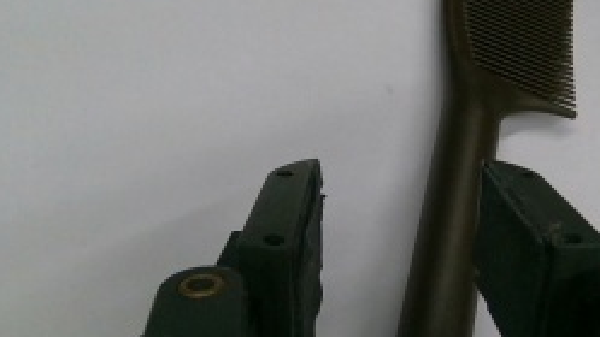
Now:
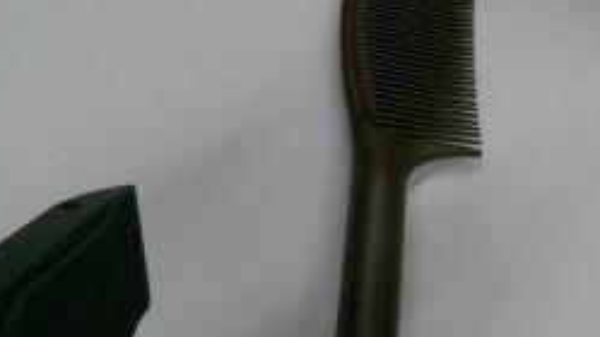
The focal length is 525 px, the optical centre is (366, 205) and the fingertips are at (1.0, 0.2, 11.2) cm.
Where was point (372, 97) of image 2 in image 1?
[471, 40]
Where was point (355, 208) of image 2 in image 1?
[447, 135]
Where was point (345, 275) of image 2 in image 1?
[428, 203]
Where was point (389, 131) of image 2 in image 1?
[486, 72]
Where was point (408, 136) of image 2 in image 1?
[505, 81]
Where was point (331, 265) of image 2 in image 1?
[408, 196]
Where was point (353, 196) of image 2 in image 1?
[444, 124]
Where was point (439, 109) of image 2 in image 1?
[536, 66]
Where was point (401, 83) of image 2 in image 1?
[500, 34]
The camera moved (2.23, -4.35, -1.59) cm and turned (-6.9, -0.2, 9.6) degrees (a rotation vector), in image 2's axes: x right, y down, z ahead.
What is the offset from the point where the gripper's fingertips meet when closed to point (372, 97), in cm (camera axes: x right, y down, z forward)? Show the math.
In image 1: (471, 40)
Lens distortion: small
With the camera's turn undone = (471, 40) rotated by (6.9, 0.2, -9.6) degrees = (442, -49)
Disparity in y = -49 - 97 = -146 px
Pixels from centre = -49 - 205 = -254 px
Depth = (focal length * move down - pixels from centre * move ahead) / disparity = (525 * (-4.35) - (-254) * (-1.59)) / (-146) = (-2283.75 - 403.86) / (-146) = -2687.61 / (-146) = 18.4 cm
Right of the camera = (x - centre x) * depth / focal length = (372 - 366) * 18.4 / 525 = 0.2 cm
Down from the camera = (y - centre y) * depth / focal length = (97 - 205) * 18.4 / 525 = -3.8 cm
Offset = (right, down, depth) - fingertips = (0.2, -3.8, 18.4) - (1.0, 0.2, 11.2) = (-0.8, -4.0, 7.2) cm
Between the fingers? no
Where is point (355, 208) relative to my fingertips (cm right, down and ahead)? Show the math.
In image 1: (447, 135)
Lens distortion: small
With the camera's turn undone = (447, 135) rotated by (6.9, 0.2, -9.6) degrees = (432, 56)
Disparity in y = 56 - 208 = -152 px
Pixels from centre = 56 - 205 = -149 px
Depth = (focal length * move down - pixels from centre * move ahead) / disparity = (525 * (-4.35) - (-149) * (-1.59)) / (-152) = (-2283.75 - 236.91) / (-152) = -2520.66 / (-152) = 16.6 cm
Right of the camera = (x - centre x) * depth / focal length = (355 - 366) * 16.6 / 525 = -0.3 cm
Down from the camera = (y - centre y) * depth / focal length = (208 - 205) * 16.6 / 525 = 0.1 cm
Offset = (right, down, depth) - fingertips = (-0.3, 0.1, 16.6) - (1.0, 0.2, 11.2) = (-1.3, -0.1, 5.4) cm
Between the fingers? no
